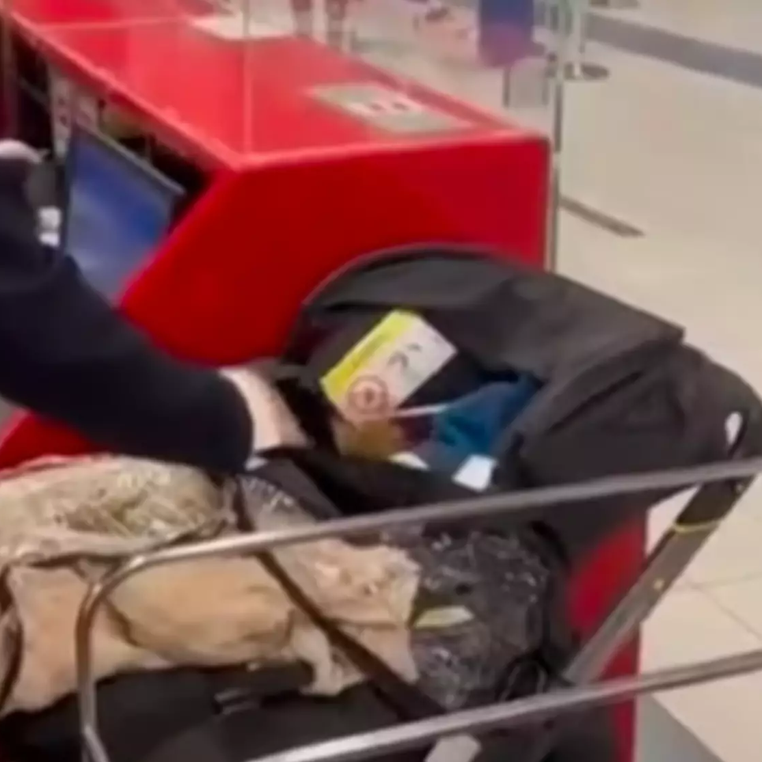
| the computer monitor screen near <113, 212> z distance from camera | 4.44 m |
